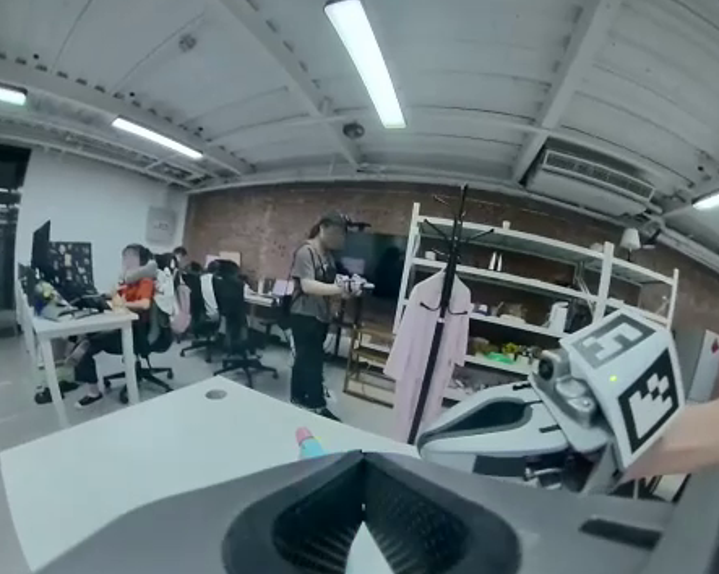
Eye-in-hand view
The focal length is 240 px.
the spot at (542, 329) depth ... 78.9 in
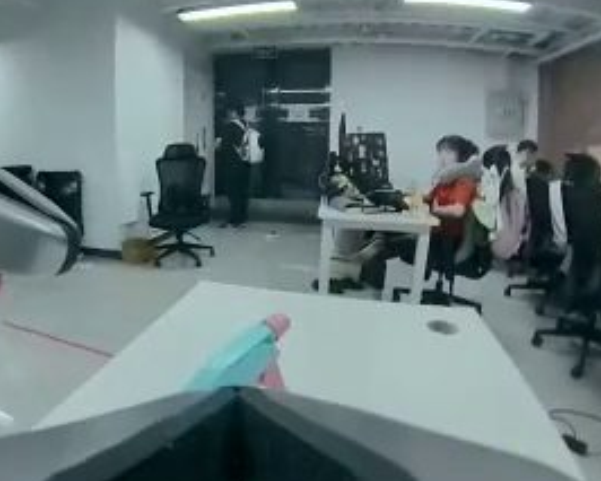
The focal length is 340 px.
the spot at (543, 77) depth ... 163.2 in
